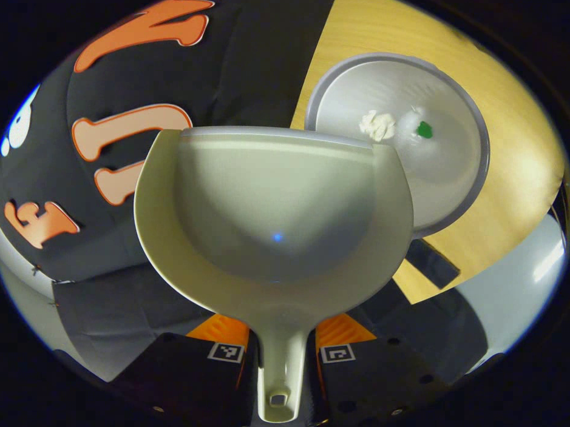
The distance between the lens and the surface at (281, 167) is one hundred forty millimetres.
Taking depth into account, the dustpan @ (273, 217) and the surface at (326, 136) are eighty-four millimetres apart.
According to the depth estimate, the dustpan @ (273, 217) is one hundred forty-two millimetres from the camera.
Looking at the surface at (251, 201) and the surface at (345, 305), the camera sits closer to the surface at (345, 305).
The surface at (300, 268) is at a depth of one hundred thirty-eight millimetres.
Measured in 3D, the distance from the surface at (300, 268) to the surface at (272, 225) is forty-three millimetres.
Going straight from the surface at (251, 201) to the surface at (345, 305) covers one hundred three millimetres.
